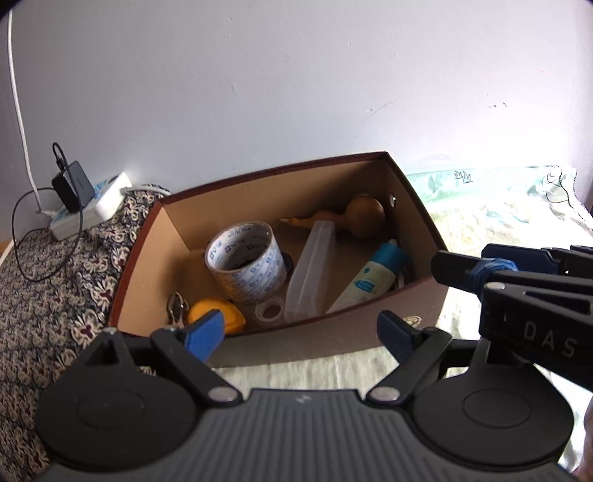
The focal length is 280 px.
the spot at (174, 448) distance from viewpoint (cm) = 3.8
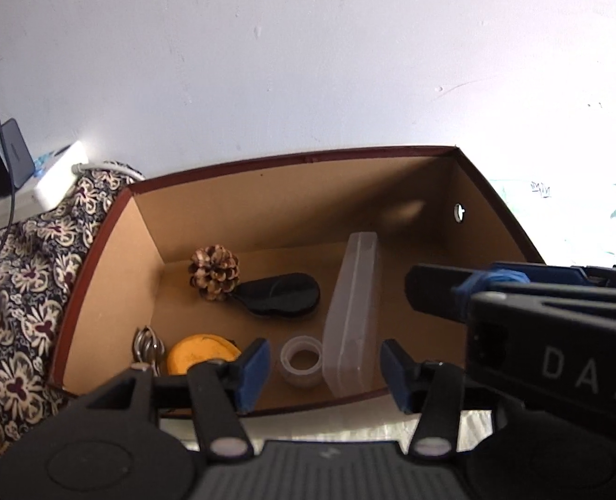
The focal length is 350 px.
the spot at (68, 117) distance from viewpoint (cm) = 28.7
